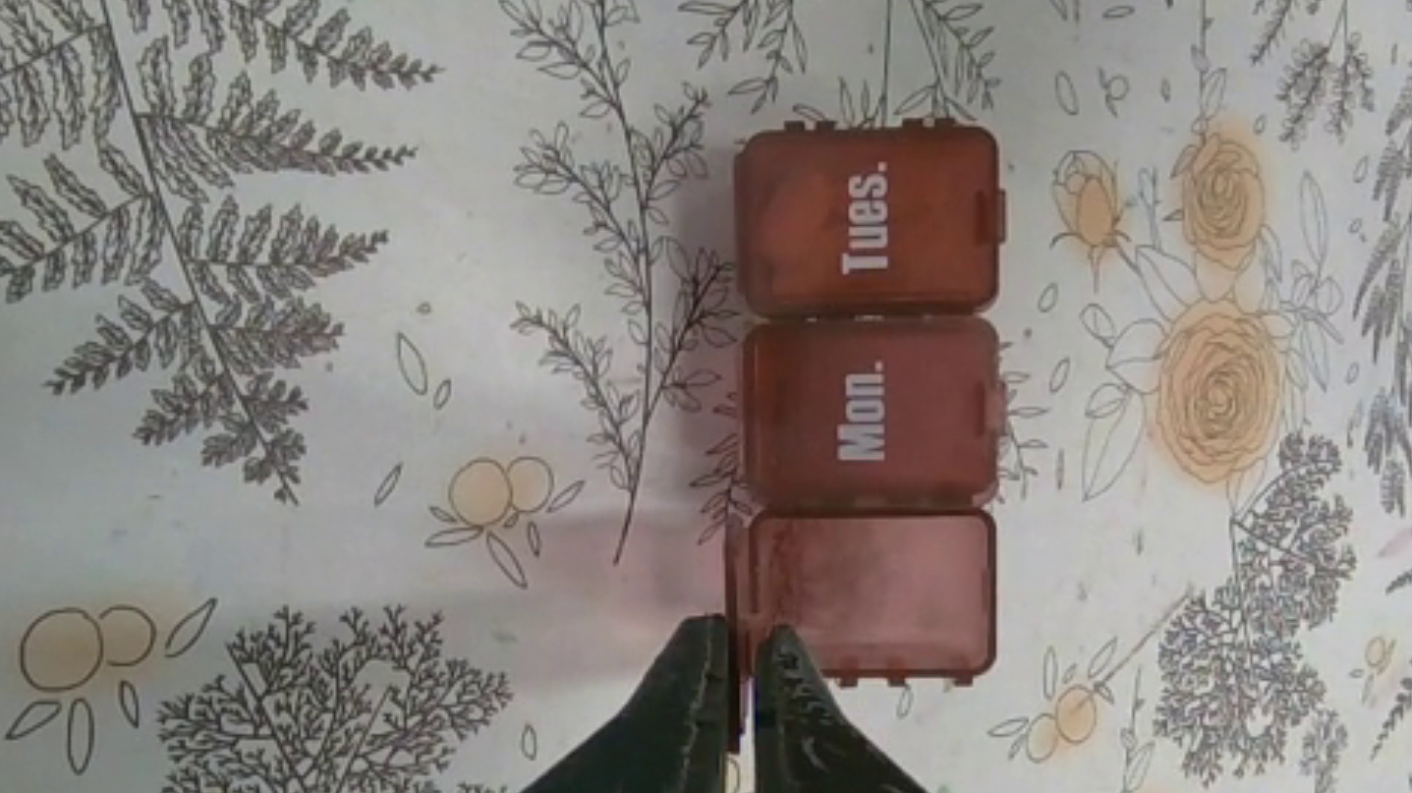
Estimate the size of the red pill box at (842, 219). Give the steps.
Actual size ≈ 4.0 cm
Endpoints: (738, 221), (1004, 216)
Apparent size = sqrt((1004 - 738)^2 + (221 - 216)^2) = 266 px
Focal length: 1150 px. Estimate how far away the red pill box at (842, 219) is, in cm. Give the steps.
Distance = focal length * actual size / apparent size = 1150 * 4.0 / 266 = 17.3 cm
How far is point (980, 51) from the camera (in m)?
0.21
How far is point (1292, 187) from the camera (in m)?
0.26
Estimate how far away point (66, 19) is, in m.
0.14
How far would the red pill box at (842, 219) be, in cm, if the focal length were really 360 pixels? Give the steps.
Distance = focal length * actual size / apparent size = 360 * 4.0 / 266 = 5.4 cm
